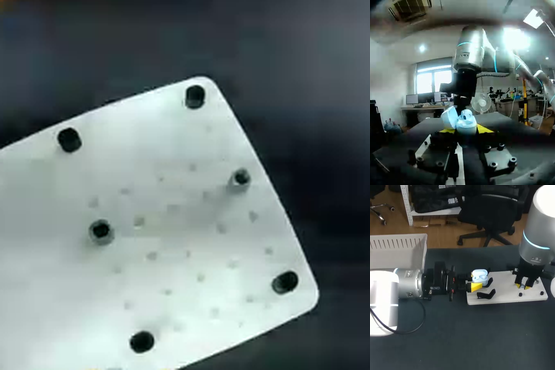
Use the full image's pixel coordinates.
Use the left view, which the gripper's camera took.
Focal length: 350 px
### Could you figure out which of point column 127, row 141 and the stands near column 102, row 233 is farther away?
point column 127, row 141

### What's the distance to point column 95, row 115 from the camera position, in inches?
8.3 in

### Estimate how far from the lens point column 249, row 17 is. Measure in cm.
26.6 cm

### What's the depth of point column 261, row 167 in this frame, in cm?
20.4 cm

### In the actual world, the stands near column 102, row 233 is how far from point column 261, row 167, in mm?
99 mm

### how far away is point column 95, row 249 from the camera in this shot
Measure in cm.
17.8 cm

